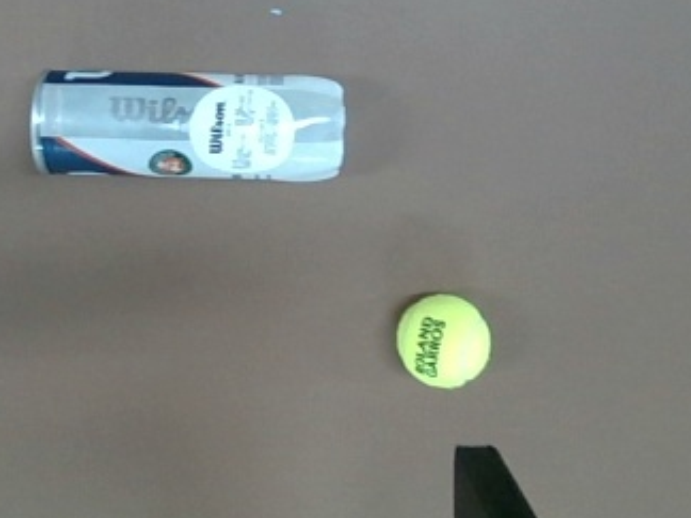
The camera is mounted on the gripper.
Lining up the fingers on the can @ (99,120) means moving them 0.098 metres to the left and 0.041 metres up.
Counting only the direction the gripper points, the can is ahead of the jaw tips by 0.399 metres.
